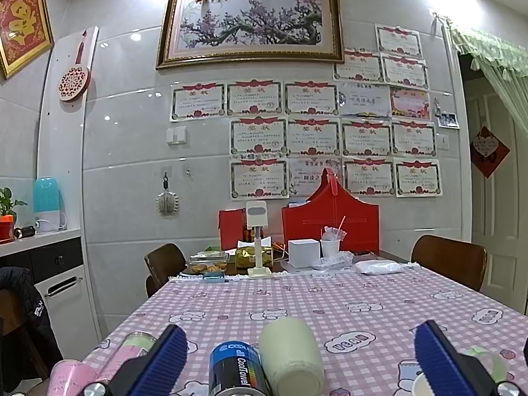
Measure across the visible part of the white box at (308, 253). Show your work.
Real size ≈ 11.4 cm
Edge pixels: (288, 253), (320, 253)
Size in the image = 320 − 288 = 32 px
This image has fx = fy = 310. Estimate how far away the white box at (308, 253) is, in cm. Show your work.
Depth = focal length × real size ÷ size in the image = 310 × 11.4 ÷ 32 = 110.4 cm
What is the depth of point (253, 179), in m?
1.42
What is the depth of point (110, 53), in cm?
123.1
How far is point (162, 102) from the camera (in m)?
1.32
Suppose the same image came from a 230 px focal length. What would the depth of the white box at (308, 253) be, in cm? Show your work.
Depth = focal length × real size ÷ size in the image = 230 × 11.4 ÷ 32 = 81.9 cm
